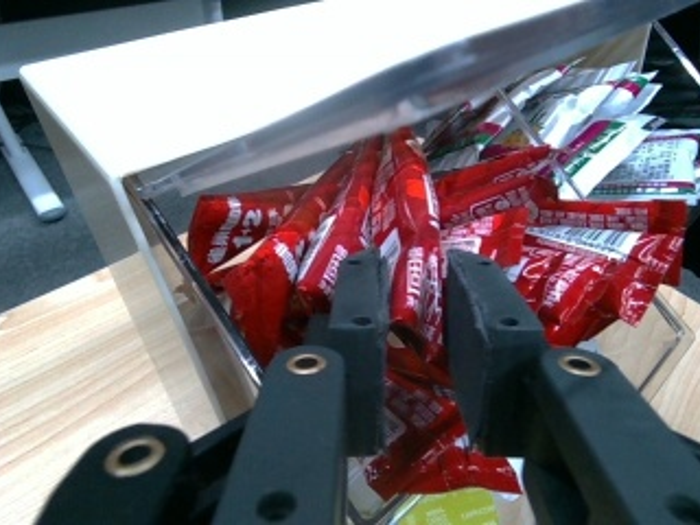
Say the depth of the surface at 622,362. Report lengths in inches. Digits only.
11.4
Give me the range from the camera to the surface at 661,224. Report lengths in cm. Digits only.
13.4
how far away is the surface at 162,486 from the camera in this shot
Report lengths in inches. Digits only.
2.0
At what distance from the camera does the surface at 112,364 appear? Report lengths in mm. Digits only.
351
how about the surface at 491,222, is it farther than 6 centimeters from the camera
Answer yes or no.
yes
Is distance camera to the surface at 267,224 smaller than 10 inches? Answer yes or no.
yes
